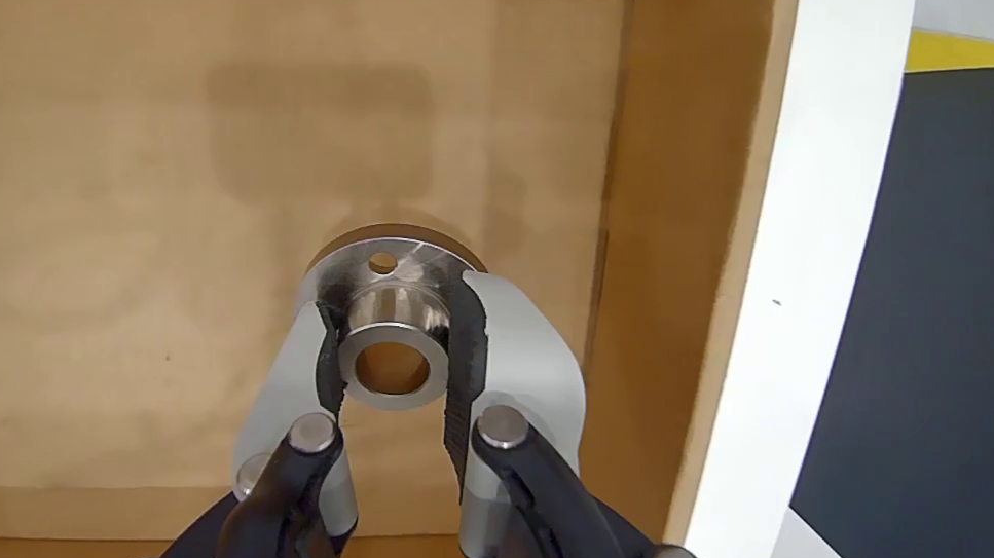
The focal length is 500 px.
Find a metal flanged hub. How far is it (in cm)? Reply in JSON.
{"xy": [388, 277], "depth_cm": 13.2}
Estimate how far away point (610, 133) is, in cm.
16.0
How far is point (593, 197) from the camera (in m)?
0.167
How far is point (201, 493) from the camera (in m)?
0.199
